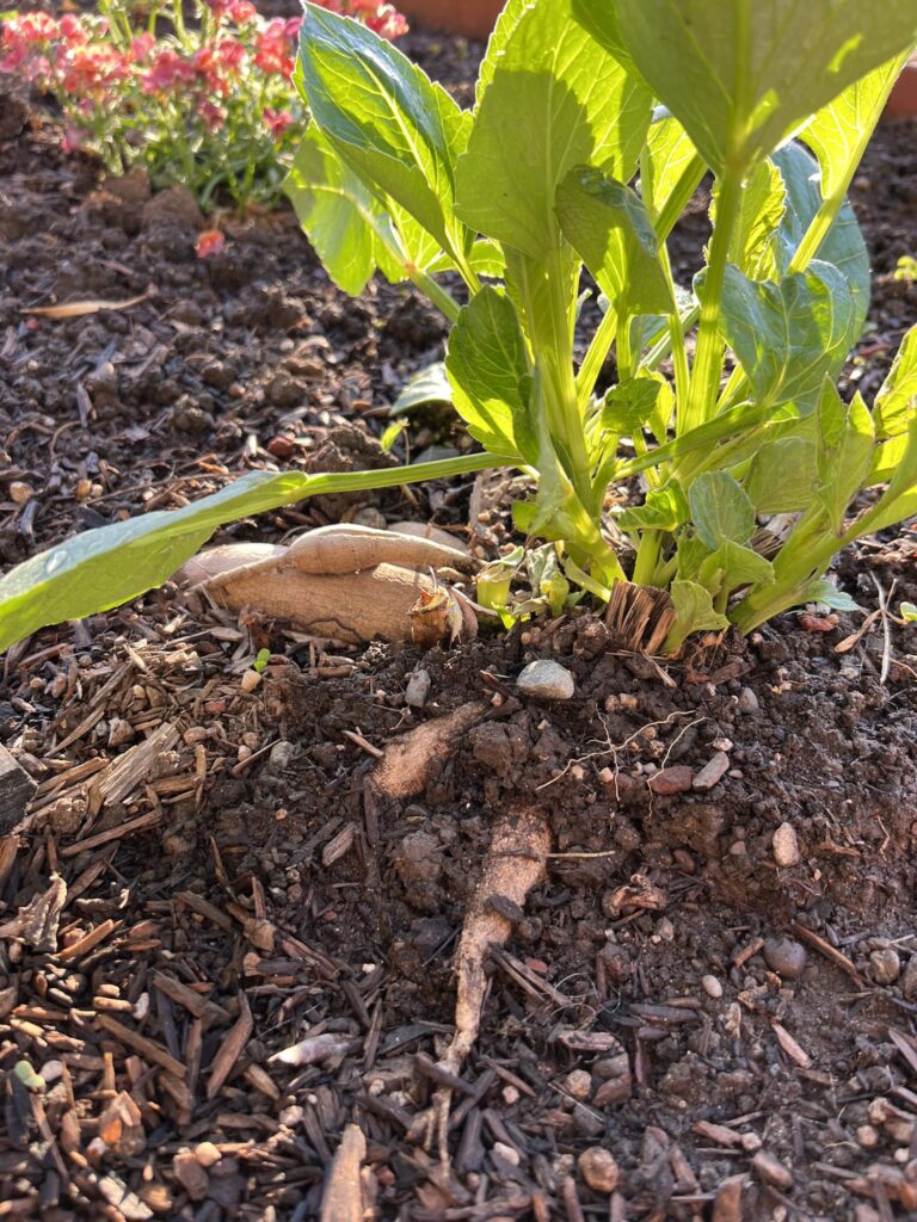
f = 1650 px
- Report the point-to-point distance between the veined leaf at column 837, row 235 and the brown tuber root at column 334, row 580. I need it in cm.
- Around 25.9 cm.
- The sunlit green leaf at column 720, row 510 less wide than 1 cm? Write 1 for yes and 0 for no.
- 0
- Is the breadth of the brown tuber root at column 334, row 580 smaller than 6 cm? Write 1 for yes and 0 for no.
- 1
